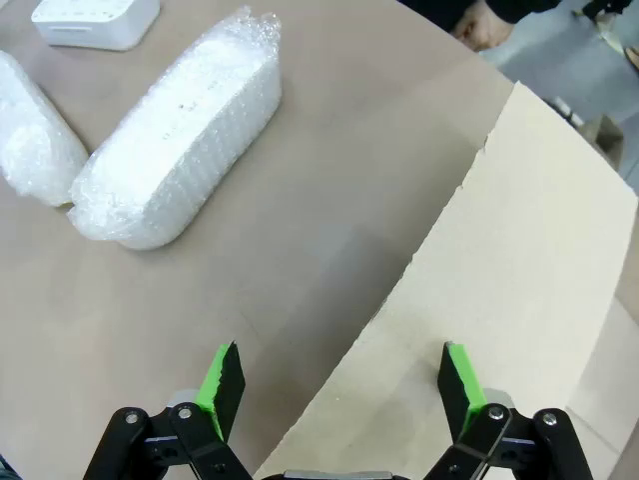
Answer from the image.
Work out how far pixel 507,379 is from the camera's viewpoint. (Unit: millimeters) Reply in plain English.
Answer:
Pixel 507,379 sits 140 mm from the camera.
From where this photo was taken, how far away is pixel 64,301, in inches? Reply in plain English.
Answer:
The depth of pixel 64,301 is 9.1 in.
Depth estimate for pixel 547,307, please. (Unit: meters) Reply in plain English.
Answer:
The depth of pixel 547,307 is 0.149 m.
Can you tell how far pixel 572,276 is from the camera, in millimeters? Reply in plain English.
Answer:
Pixel 572,276 lies at roughly 154 mm from the camera.
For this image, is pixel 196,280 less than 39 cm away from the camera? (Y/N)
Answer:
Y
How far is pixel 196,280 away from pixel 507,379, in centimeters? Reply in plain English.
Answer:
Taking depth into account, pixel 196,280 and pixel 507,379 are 20.5 cm apart.
